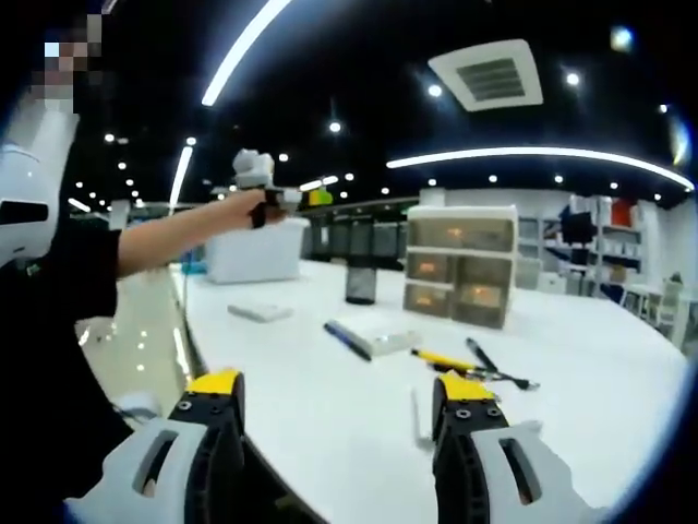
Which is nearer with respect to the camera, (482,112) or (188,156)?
(482,112)

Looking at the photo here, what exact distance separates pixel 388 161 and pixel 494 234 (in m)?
4.46

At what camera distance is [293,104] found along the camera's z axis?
8.126 ft

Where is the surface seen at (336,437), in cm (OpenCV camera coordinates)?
(-0.5, 12.6, 14.2)

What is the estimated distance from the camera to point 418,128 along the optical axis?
2890mm

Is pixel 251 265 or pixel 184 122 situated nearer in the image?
pixel 251 265

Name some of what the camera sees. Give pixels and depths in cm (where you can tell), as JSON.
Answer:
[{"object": "white bin", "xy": [256, 254], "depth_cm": 78.7}, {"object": "yellow pen", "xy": [443, 358], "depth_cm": 25.6}, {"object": "white desk", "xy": [611, 360]}, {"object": "blue pen", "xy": [346, 341], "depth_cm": 32.9}, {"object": "drawer organiser", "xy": [461, 265], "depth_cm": 39.0}, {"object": "white eraser", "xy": [388, 340], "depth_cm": 30.0}]

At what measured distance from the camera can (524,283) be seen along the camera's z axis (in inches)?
60.50

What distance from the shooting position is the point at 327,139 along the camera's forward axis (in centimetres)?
351.1

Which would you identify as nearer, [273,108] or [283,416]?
[283,416]

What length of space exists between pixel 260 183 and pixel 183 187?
628.5cm

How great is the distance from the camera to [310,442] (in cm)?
13.4

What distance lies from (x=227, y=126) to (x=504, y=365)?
13.276 feet

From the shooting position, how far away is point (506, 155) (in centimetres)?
302.1

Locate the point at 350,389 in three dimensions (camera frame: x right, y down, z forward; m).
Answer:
(0.008, 0.120, 0.211)

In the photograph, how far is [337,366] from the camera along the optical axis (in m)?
0.26

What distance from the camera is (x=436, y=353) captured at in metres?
0.29

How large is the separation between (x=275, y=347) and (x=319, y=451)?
190 millimetres
